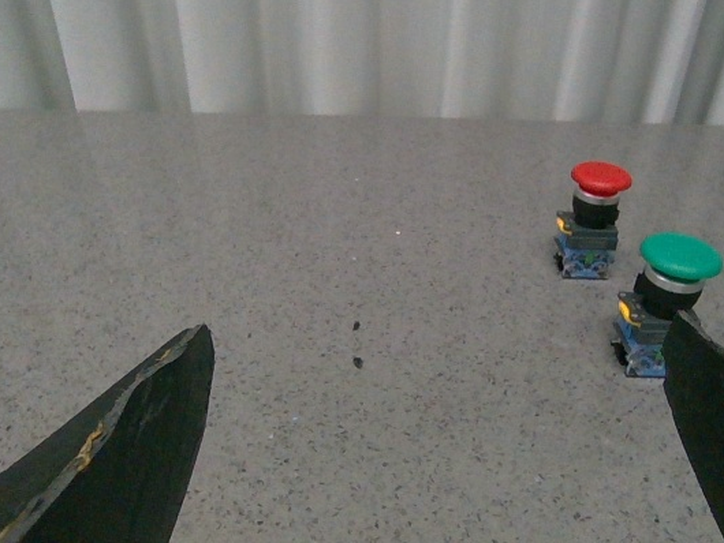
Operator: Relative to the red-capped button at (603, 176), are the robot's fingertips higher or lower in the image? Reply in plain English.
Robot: In the image, the robot's fingertips appear lower than the red-capped button at (603, 176).
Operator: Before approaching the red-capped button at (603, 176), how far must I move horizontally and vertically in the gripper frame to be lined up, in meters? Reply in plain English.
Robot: Move the gripper 0.137 meters right and 0.081 meters down.
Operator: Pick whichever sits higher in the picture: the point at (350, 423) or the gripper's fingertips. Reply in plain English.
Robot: In the picture, the gripper's fingertips appear higher than the point at (350, 423).
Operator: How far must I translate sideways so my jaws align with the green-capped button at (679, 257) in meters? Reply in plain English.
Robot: Close to 0.142 meters right.
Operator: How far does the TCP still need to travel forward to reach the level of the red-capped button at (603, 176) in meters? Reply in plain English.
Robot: 0.243 meters more.
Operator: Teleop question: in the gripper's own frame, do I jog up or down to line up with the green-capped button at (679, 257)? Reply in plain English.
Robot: Go down.
